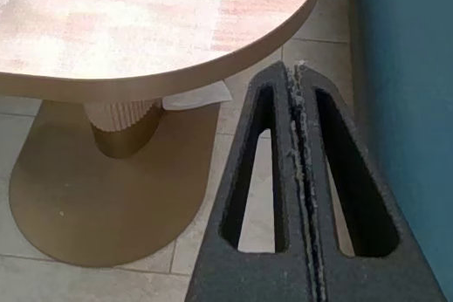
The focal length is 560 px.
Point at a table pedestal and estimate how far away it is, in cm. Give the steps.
Position in the image: (109, 177)
Endpoints: (11, 176), (205, 189)
Apparent span = sqrt((205 - 11)**2 + (189 - 176)**2) = 194 px
True span ~ 38.4 cm
Depth = focal length * true span / apparent span = 560 * 38.4 / 194 = 110.8 cm
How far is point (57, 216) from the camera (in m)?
1.04
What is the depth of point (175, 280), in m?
0.98
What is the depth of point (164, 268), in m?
0.99
